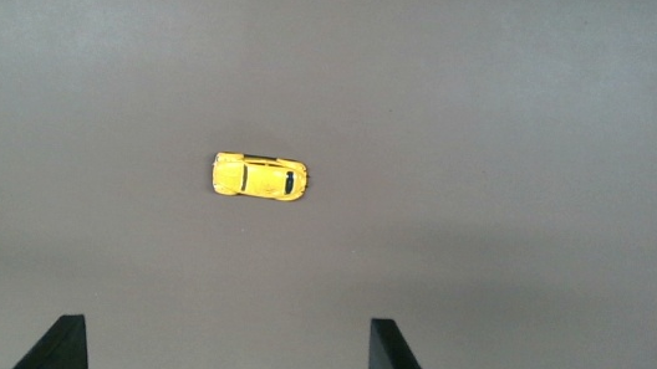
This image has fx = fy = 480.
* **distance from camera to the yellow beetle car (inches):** 21
